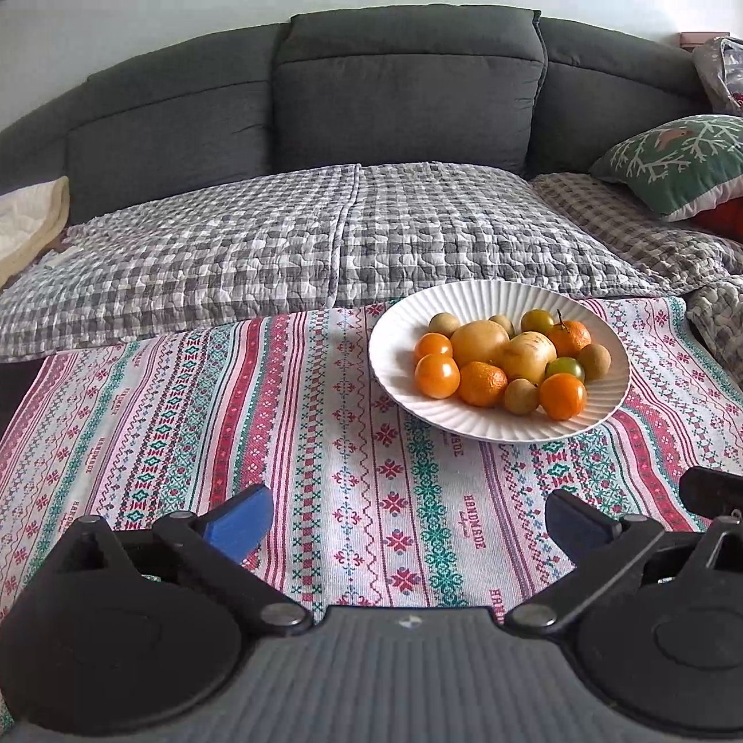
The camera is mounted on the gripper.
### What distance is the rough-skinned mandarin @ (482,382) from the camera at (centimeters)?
Around 31.1 centimeters.

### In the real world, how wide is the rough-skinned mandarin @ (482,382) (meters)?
Maybe 0.034 meters.

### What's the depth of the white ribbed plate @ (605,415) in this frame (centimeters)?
The white ribbed plate @ (605,415) sits about 27.4 centimeters away.

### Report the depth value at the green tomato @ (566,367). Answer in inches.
About 12.2 inches.

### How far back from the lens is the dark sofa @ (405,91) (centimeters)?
The depth is 73.6 centimeters.

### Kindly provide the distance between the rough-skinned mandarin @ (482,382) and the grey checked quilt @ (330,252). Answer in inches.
Approximately 9.6 inches.

